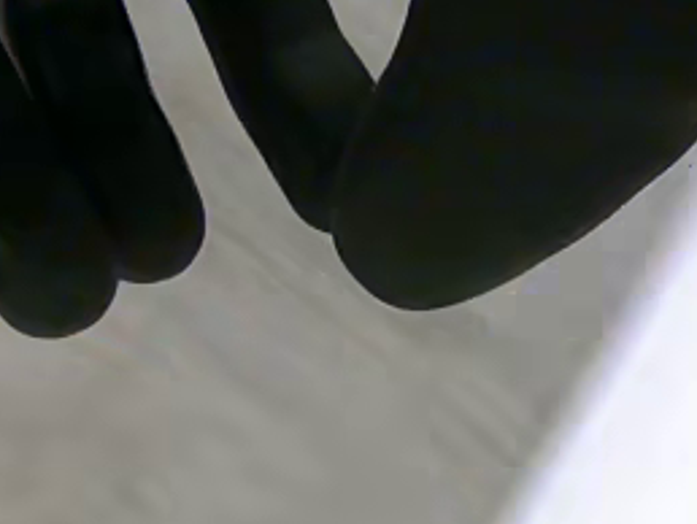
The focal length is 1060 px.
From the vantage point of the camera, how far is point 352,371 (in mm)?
648

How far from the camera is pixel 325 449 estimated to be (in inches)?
24.79

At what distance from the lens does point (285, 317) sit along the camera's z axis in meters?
0.638

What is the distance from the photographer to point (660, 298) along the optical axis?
708 mm

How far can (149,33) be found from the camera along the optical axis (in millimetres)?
643

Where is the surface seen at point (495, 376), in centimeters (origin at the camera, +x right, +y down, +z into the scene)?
(9.0, 7.3, 68.5)

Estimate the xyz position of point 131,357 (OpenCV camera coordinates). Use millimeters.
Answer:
(-124, 55, 595)

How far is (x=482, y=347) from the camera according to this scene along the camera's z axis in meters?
0.686

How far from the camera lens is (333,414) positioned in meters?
0.637

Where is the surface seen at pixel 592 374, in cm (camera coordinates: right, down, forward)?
(15.3, 7.3, 70.8)

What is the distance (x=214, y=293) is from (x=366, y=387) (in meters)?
0.109

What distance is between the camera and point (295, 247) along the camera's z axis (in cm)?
65.0

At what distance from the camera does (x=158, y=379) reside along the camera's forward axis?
59.8cm

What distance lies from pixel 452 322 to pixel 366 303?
0.058 metres
